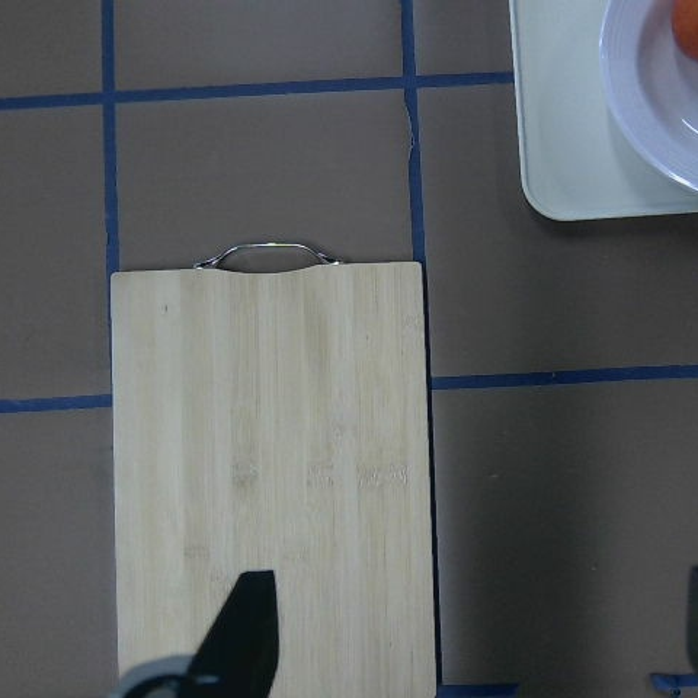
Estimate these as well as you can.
### Robot, how far forward along the gripper's axis is the tray located at (582, 173) from your fingertips?
About 39.6 cm.

### how much do we translate the arm in the plane perpendicular to the gripper's axis to target the tray located at (582, 173)
Right: 11.6 cm, then up: 15.5 cm.

